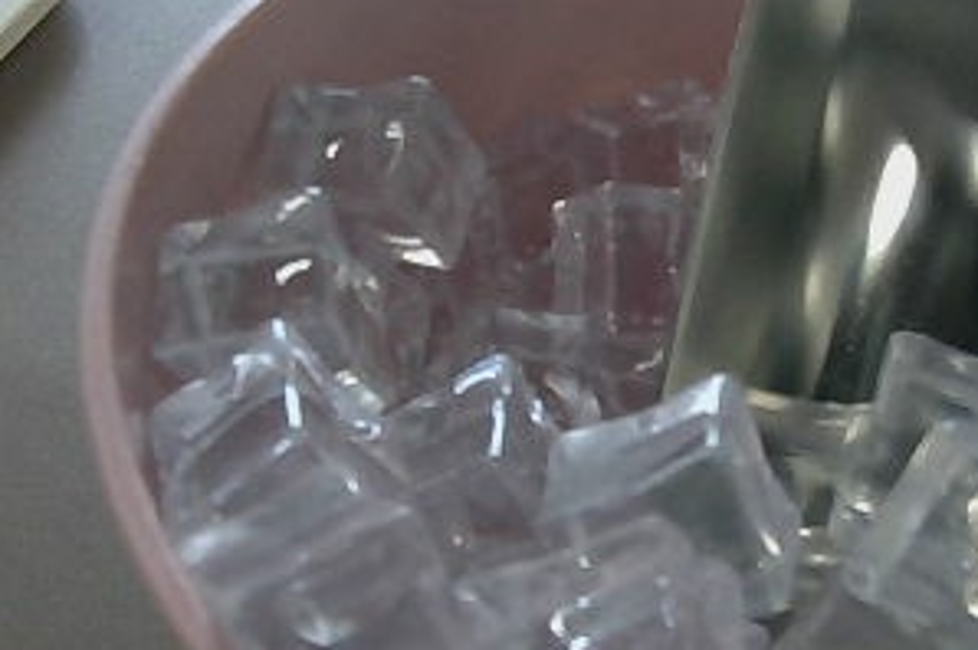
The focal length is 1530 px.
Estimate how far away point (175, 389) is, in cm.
17.4
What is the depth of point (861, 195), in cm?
21.3
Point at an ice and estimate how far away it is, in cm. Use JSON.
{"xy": [680, 461], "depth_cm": 19.2}
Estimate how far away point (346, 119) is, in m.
0.220
